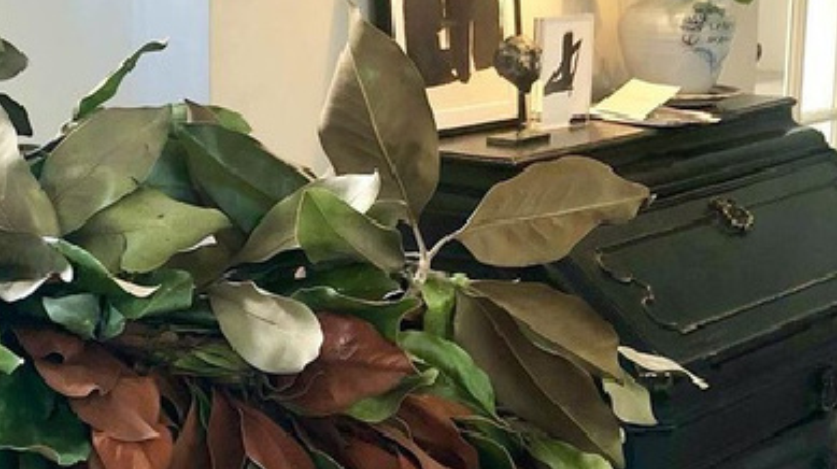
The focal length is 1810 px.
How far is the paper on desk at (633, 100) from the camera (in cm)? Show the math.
Edge pixels: (590, 111), (676, 86)
Actual size ≈ 14.5 cm
Apparent size = √((676 - 590)² + (111 - 86)²) = 90 px
Depth = focal length · actual size / apparent size = 1810 · 14.5 / 90 = 291.6 cm
